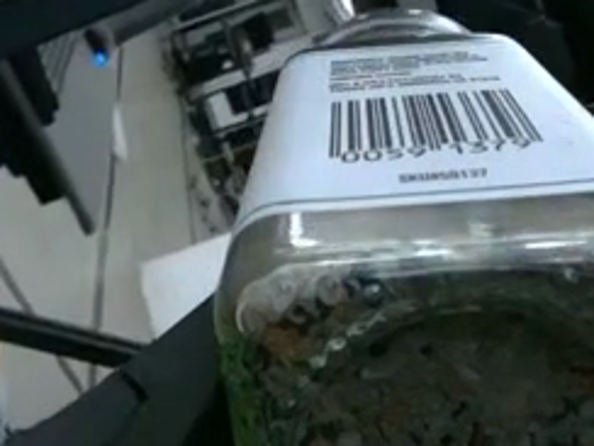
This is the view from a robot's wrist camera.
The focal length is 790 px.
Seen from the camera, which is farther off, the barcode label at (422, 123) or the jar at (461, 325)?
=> The barcode label.
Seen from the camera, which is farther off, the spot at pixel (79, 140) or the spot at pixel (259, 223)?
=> The spot at pixel (79, 140).
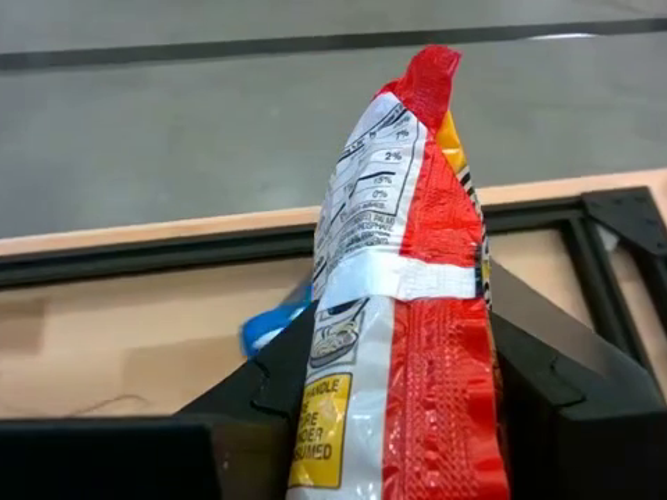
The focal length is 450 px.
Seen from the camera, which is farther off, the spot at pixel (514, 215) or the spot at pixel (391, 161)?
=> The spot at pixel (514, 215).
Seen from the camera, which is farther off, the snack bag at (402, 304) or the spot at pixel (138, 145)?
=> The spot at pixel (138, 145).
